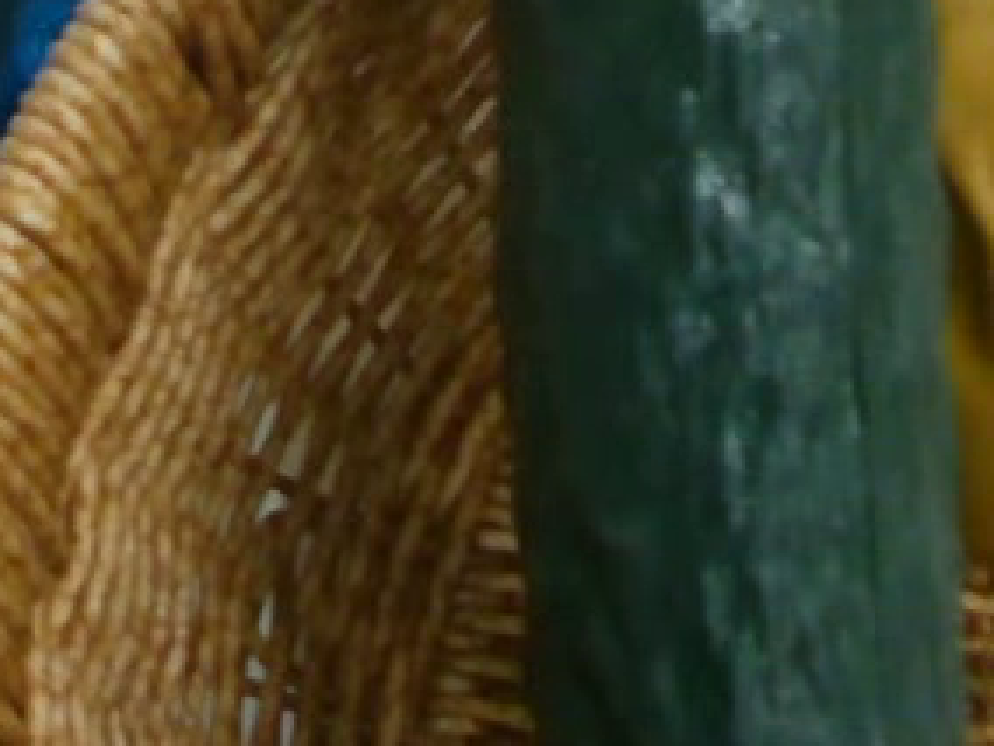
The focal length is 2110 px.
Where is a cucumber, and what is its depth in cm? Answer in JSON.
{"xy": [733, 425], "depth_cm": 16.8}
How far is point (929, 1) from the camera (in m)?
0.176
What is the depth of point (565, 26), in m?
0.174
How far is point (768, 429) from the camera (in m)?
0.167
